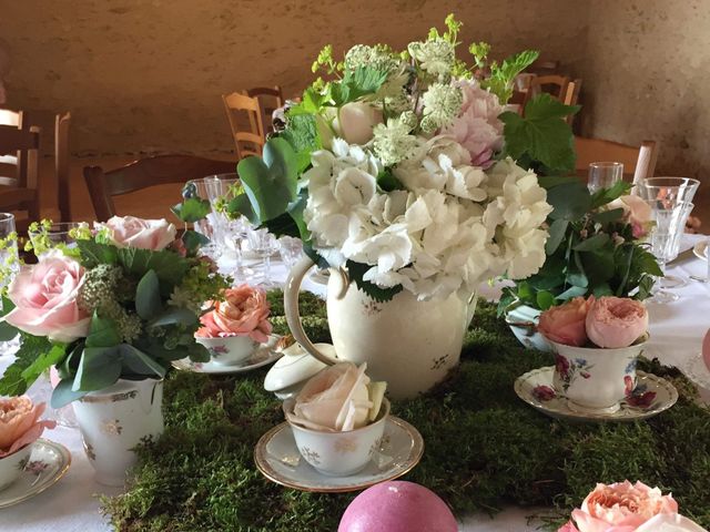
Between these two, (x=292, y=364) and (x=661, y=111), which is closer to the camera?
(x=292, y=364)

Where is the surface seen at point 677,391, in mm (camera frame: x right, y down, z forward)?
(395, 155, 916)

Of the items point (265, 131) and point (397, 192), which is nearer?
point (397, 192)

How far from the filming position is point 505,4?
227 inches

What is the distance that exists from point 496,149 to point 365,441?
13.3 inches

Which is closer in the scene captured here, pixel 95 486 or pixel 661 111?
pixel 95 486

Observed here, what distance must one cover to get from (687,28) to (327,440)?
4.43 meters

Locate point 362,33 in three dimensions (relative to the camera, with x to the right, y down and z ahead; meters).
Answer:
(0.06, -1.81, 5.81)

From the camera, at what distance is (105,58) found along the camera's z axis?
5633mm

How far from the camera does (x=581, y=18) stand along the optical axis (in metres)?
5.71

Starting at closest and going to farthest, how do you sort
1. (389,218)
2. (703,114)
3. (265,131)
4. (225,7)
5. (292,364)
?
(389,218), (292,364), (265,131), (703,114), (225,7)

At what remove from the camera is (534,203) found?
776 millimetres

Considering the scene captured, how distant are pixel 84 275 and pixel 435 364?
1.44 ft

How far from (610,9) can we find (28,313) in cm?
538

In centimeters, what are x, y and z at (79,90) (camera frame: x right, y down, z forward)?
(-210, -134, 570)

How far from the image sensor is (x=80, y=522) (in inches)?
30.3

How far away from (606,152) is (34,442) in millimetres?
2055

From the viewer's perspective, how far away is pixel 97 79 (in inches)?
224

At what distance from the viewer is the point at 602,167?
1.56 meters

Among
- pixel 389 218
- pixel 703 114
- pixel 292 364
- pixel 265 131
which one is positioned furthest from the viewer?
pixel 703 114

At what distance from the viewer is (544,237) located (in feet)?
2.61

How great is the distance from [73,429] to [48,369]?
0.58 ft

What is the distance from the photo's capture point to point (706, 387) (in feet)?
3.34
